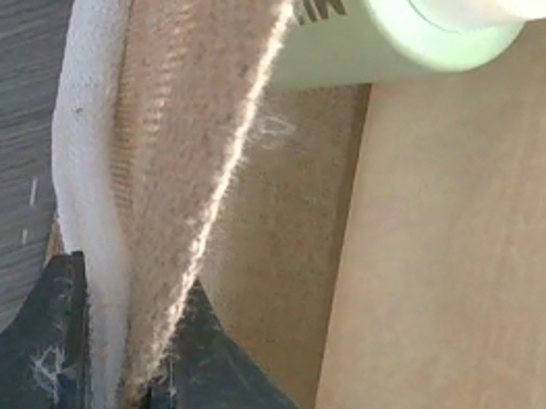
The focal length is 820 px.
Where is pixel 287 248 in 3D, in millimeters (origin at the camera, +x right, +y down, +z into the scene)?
(5, 18, 349)

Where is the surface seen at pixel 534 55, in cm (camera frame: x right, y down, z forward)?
(8.1, -4.8, 27.5)

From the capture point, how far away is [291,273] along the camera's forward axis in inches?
13.77

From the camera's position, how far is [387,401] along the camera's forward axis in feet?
1.02

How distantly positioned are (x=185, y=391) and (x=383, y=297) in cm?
24.7

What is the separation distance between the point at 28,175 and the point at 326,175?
127 millimetres

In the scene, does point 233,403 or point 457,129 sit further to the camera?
point 457,129

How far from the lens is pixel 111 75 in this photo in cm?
14.9

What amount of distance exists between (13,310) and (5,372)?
22.8cm

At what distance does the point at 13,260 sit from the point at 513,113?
18.4 cm

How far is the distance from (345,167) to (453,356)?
0.10 meters

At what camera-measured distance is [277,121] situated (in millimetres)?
343

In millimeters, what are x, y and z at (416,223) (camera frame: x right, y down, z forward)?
(52, 7, 317)

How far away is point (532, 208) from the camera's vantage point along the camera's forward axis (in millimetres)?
267

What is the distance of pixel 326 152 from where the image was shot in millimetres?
355

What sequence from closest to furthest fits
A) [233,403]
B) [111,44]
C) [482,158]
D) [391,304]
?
[233,403]
[111,44]
[482,158]
[391,304]

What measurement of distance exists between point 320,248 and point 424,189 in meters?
0.06

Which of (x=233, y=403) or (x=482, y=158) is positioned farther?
(x=482, y=158)

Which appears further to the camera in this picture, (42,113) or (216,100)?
(42,113)

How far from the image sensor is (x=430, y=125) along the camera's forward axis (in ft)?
1.04

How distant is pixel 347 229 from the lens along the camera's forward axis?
0.35 metres

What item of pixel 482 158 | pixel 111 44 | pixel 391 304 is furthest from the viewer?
pixel 391 304

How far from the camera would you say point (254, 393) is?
87 millimetres
